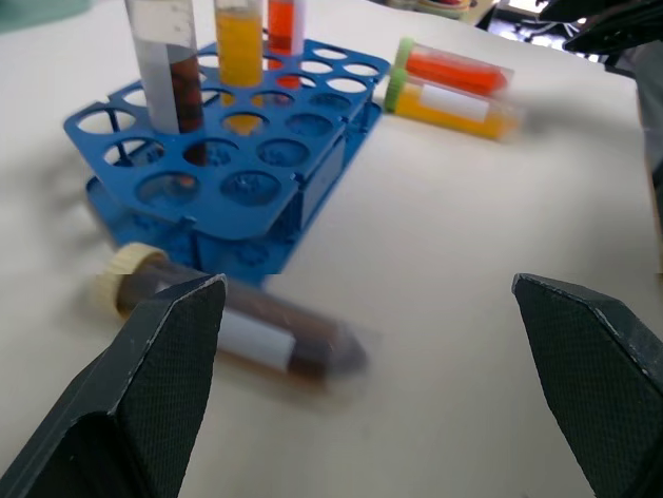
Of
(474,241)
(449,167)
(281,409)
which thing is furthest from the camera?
(449,167)

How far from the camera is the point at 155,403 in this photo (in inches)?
2.55

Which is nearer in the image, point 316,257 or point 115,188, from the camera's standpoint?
point 115,188

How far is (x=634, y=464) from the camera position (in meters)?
0.061

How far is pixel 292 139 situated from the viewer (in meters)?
0.239

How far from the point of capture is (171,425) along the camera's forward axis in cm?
6.9

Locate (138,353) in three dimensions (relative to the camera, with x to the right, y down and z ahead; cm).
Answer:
(-3.0, 1.6, 6.3)

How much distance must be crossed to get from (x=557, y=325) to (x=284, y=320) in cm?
11.3

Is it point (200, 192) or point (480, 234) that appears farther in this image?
point (480, 234)

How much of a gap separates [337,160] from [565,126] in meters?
0.270

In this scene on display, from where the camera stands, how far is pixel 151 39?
7.79 inches

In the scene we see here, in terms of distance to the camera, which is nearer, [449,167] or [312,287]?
[312,287]

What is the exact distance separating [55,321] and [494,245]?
9.54 inches

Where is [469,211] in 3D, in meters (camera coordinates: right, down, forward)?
(0.095, -0.026, 0.285)

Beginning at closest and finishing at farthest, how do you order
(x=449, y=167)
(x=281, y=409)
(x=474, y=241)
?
1. (x=281, y=409)
2. (x=474, y=241)
3. (x=449, y=167)

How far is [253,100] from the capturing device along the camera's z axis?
0.913ft

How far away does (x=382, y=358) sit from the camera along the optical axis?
0.626 feet

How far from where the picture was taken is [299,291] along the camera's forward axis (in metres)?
0.215

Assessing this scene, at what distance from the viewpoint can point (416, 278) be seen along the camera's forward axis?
0.764ft

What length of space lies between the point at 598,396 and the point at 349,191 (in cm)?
22.8

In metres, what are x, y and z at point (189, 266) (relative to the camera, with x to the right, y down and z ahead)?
(-0.068, 0.008, 0.200)

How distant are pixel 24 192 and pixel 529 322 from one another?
10.73 inches
